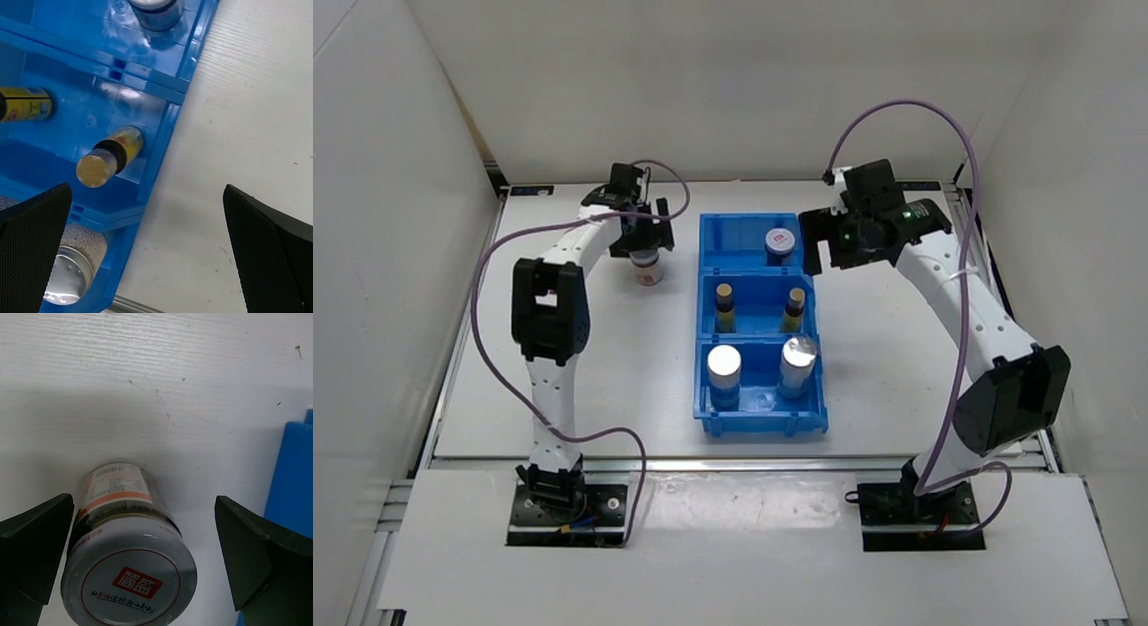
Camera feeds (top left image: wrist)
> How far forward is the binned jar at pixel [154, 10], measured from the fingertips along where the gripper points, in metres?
0.183 m
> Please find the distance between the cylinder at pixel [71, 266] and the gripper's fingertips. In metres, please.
0.137 m
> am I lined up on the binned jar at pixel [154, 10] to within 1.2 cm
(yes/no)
no
